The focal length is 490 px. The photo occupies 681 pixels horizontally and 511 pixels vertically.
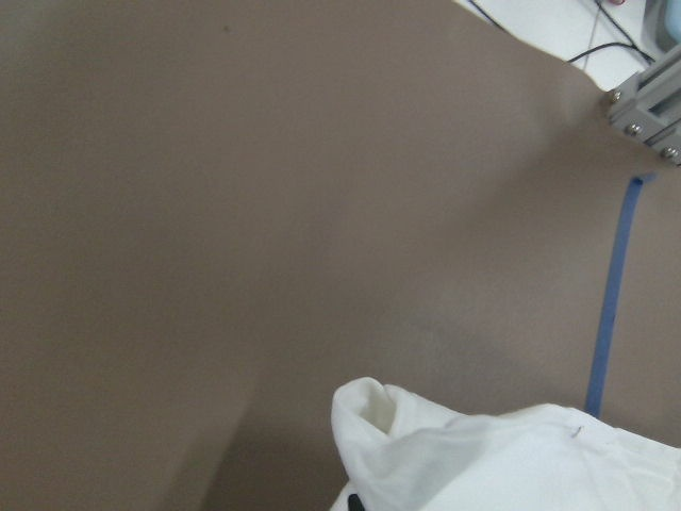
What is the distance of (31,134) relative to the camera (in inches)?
8.93

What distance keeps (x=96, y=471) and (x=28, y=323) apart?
0.07 m

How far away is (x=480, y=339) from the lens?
0.26 m

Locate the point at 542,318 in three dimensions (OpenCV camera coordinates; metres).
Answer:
(0.113, 0.034, 0.279)

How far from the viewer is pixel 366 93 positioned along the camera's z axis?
293mm

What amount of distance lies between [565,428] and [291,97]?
214mm

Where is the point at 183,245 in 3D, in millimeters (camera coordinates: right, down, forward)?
(-74, -6, 232)

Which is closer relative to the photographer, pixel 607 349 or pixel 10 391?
pixel 10 391

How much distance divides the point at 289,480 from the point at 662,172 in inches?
12.76

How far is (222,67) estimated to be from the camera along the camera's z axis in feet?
0.89

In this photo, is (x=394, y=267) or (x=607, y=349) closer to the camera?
(x=394, y=267)

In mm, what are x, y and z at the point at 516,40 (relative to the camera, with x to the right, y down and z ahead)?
(123, -152, 346)

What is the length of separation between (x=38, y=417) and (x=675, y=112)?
39.2 centimetres

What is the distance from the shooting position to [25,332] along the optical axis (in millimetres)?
201

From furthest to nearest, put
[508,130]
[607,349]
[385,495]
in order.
1. [508,130]
2. [607,349]
3. [385,495]

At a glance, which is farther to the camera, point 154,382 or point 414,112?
point 414,112

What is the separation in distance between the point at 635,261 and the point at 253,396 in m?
0.25

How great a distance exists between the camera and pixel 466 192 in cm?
29.1

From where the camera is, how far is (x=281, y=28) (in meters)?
0.29

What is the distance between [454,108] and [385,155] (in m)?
0.06

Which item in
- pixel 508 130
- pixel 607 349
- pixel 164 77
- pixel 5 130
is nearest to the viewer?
pixel 5 130

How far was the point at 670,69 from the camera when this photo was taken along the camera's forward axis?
0.30 meters

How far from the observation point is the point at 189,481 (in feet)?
0.66
